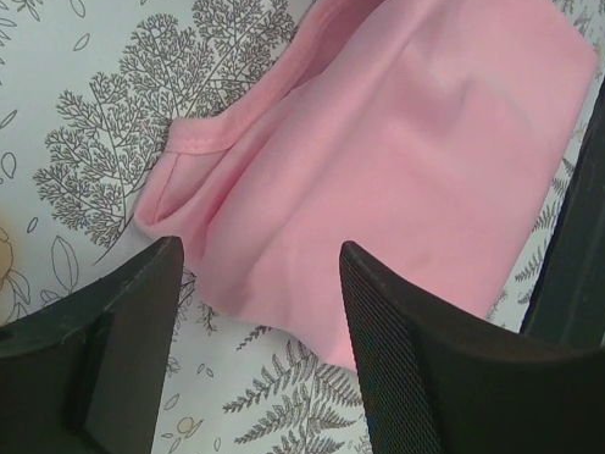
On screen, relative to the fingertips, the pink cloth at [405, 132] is higher.
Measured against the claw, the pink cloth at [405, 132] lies right.
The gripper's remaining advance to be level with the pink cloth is 7.5 cm.
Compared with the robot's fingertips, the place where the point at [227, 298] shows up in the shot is lower.
